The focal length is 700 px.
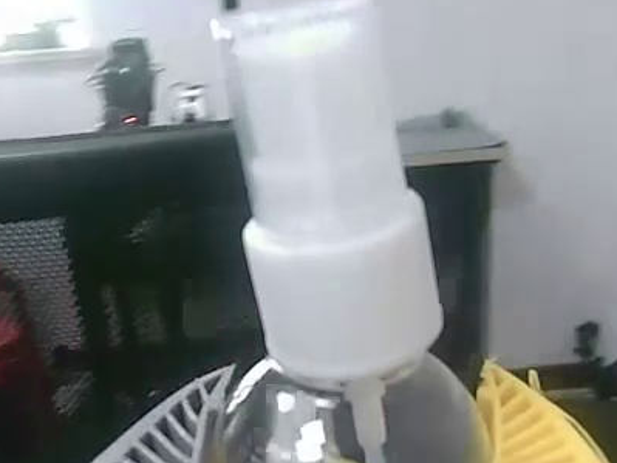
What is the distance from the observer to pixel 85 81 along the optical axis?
1835 mm

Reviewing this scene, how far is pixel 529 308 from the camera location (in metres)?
1.815

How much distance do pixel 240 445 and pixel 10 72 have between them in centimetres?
194.3

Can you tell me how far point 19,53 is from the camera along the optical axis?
1.855 metres

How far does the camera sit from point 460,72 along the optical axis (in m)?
1.730

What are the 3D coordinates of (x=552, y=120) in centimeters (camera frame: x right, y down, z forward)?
(59.9, -27.3, 171.4)

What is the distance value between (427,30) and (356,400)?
5.665 ft

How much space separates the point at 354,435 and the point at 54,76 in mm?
1906

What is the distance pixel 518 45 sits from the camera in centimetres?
169.4

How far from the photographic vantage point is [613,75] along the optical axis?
1.674 metres

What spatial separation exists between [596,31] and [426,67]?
15.95 inches

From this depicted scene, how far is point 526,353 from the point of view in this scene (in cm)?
184.2

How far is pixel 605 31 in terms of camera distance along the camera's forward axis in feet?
5.447

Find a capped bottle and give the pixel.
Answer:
(336, 262)

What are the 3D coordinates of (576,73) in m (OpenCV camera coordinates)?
(0.644, -0.379, 1.688)
